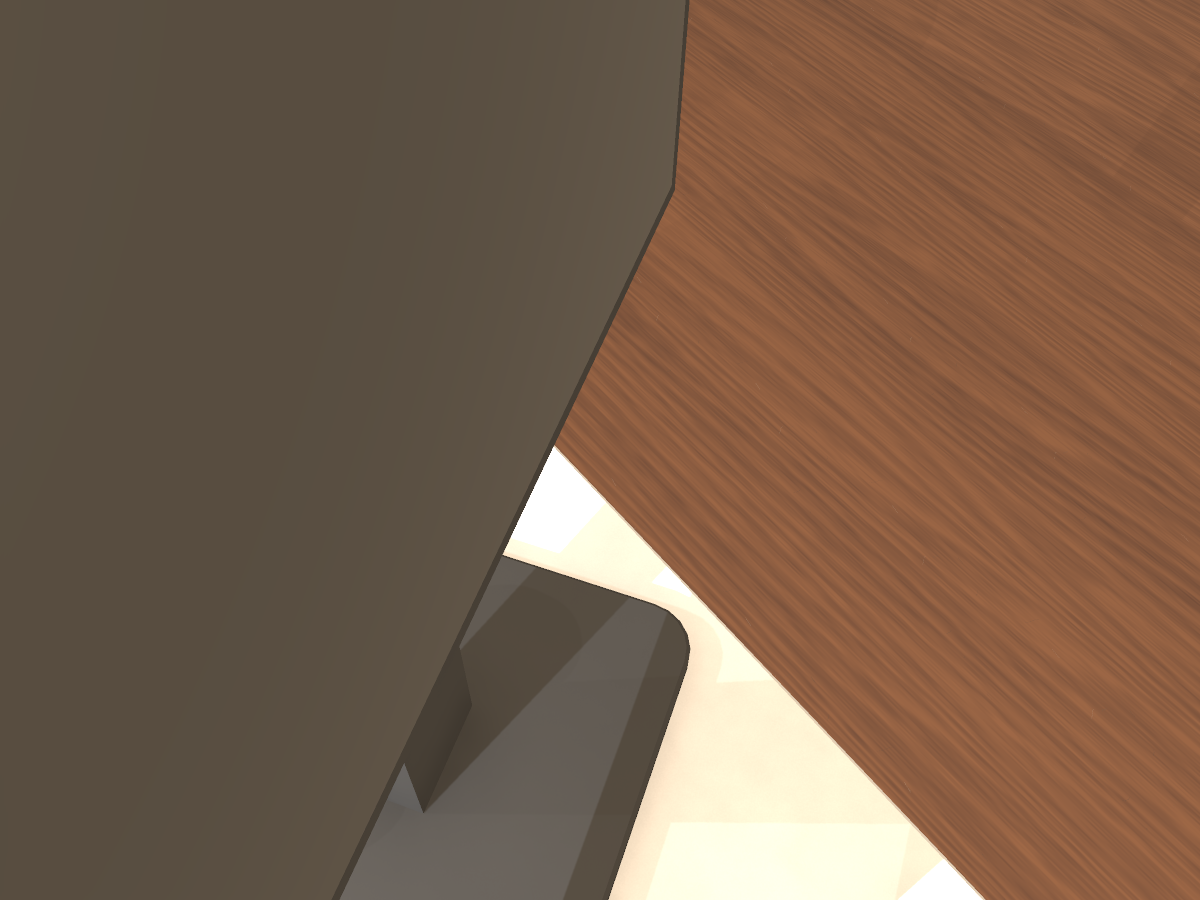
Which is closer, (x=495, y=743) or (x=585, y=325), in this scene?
(x=585, y=325)

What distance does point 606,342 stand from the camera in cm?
158.6

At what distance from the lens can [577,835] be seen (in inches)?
20.02

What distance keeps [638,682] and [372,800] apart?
0.18m

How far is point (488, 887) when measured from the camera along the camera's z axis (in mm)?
495

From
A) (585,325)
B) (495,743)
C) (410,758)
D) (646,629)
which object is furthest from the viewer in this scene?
(646,629)

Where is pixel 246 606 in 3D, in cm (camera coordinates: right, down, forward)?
(-8.2, 3.6, 26.3)

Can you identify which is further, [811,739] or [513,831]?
[811,739]

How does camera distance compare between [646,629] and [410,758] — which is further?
[646,629]

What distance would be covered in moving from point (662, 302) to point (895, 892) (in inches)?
47.15

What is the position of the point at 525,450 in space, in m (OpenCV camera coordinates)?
(-0.030, 0.000, 0.464)

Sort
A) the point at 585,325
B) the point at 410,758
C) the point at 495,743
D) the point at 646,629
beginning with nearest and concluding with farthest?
the point at 410,758 < the point at 585,325 < the point at 495,743 < the point at 646,629

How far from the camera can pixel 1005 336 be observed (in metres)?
1.60

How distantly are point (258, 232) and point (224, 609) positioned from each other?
0.09m

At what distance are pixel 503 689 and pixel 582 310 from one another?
190 millimetres

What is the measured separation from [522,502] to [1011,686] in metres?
0.98

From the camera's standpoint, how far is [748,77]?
1929 mm

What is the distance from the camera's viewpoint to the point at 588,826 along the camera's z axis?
0.51 metres

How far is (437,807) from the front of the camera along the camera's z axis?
1.691 feet

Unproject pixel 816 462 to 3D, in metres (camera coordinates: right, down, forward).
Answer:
(0.280, 0.016, 1.471)

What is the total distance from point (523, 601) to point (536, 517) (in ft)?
0.19

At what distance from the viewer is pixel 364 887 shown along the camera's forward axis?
1.624ft

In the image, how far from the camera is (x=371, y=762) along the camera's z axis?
387 mm
